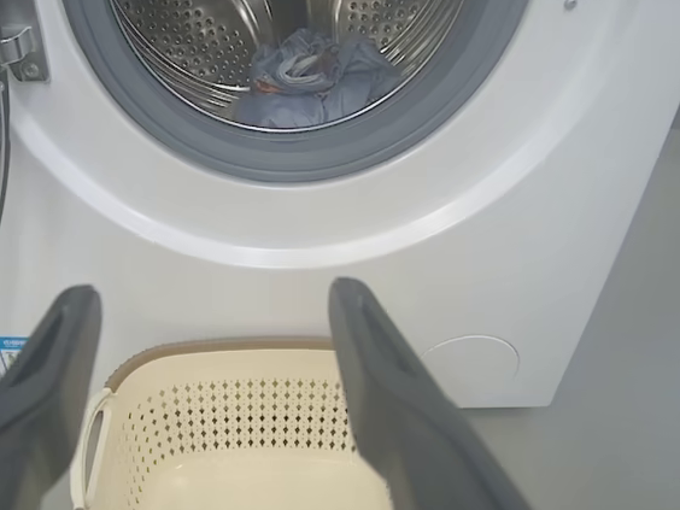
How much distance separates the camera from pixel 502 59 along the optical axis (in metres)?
0.45

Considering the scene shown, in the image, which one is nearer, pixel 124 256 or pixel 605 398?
pixel 124 256

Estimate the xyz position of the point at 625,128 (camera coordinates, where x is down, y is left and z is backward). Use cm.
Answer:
(-9.6, -21.1, -47.5)

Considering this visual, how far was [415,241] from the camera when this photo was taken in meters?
0.52

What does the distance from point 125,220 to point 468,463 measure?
44.8cm

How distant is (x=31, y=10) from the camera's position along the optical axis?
361 millimetres

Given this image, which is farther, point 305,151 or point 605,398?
point 605,398

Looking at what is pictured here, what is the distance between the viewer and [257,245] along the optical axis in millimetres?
519

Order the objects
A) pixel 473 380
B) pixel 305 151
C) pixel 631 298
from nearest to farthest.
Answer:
pixel 305 151, pixel 473 380, pixel 631 298

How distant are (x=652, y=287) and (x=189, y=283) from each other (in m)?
0.68

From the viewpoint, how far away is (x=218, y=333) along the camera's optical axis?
559mm

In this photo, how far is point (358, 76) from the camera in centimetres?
61.2

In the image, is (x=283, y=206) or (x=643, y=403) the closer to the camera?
(x=283, y=206)

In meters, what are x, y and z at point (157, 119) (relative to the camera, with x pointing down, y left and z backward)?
(-0.103, 0.140, -0.437)

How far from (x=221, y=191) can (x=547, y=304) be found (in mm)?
314

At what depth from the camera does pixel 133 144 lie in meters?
0.44

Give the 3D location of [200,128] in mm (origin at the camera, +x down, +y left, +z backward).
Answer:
(-100, 109, -457)

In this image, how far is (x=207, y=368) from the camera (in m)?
0.56

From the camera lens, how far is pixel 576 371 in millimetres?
755

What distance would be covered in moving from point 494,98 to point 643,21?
0.347 feet

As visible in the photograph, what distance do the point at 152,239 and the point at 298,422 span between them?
245 mm

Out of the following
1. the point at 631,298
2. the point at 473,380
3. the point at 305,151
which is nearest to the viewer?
the point at 305,151

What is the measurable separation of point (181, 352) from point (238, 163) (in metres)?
0.19
